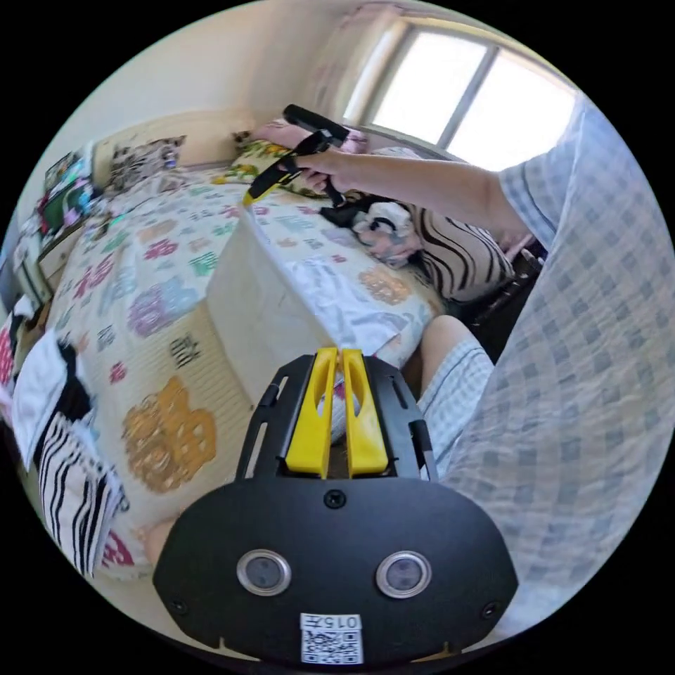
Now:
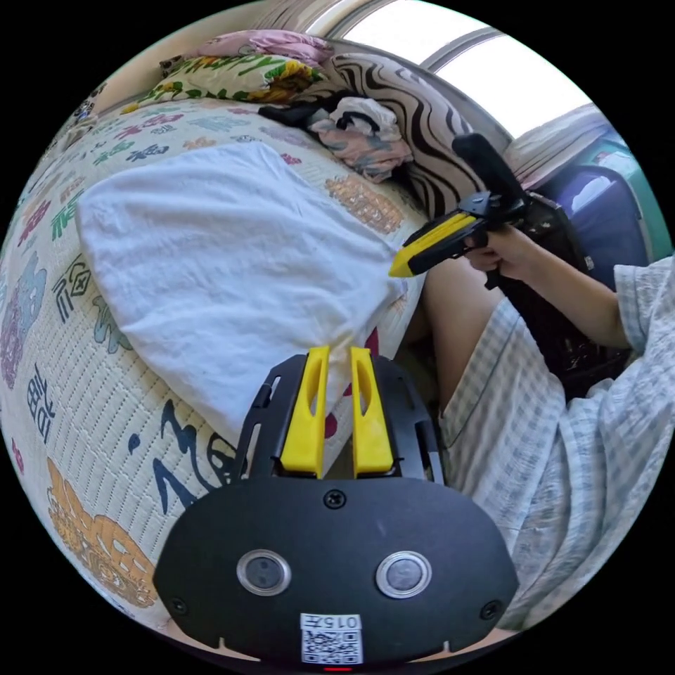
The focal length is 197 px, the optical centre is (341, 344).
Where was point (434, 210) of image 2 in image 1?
[437, 284]
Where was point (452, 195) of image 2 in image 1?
[447, 272]
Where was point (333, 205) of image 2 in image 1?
[360, 290]
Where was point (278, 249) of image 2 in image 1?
[329, 313]
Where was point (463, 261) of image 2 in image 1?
[449, 317]
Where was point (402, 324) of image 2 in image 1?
[397, 357]
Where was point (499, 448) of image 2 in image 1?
[443, 419]
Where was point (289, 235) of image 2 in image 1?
[335, 307]
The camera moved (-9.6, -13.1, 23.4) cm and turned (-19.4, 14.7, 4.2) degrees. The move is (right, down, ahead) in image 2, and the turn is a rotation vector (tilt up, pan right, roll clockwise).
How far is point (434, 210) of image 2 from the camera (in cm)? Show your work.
In image 1: (437, 284)
Lens distortion: too large to triangulate
Depth by eye ≈ 50.1 cm
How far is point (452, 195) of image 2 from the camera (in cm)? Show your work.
In image 1: (447, 272)
Lens distortion: too large to triangulate
Depth by eye ≈ 42.3 cm
